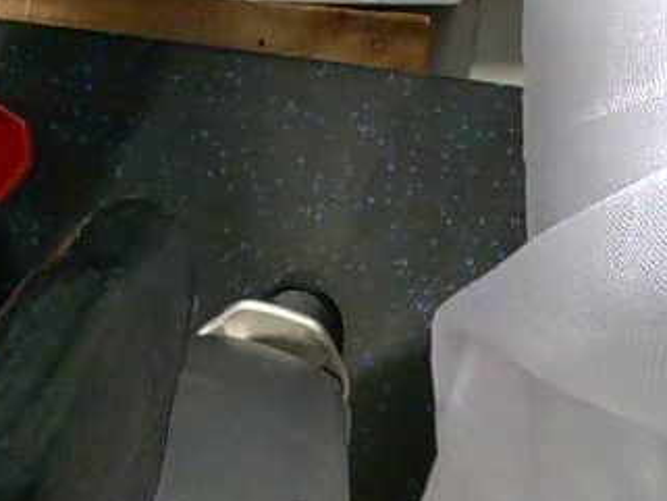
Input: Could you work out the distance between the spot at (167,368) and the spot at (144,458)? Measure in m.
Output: 0.011 m
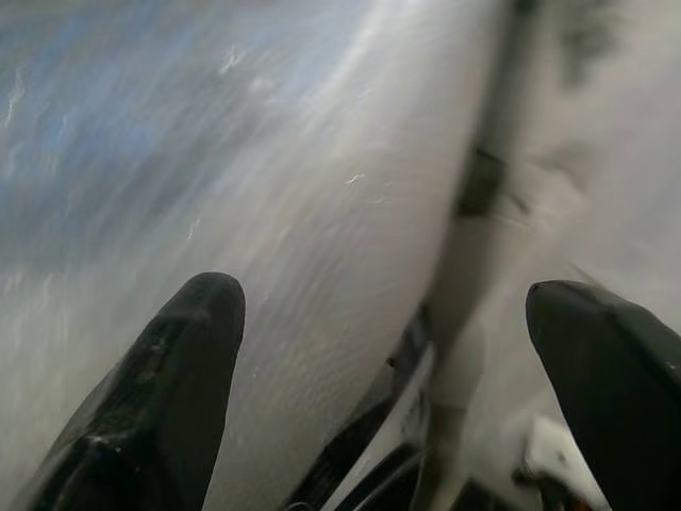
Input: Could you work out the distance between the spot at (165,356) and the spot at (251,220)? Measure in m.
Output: 0.094 m
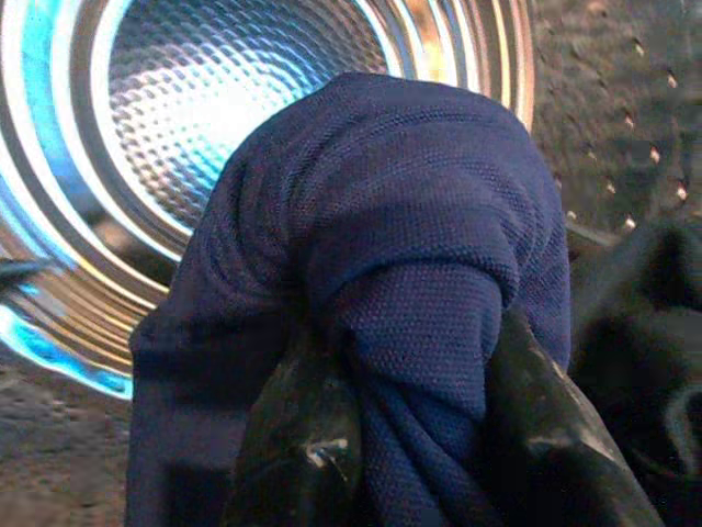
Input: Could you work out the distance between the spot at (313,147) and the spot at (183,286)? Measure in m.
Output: 0.056 m
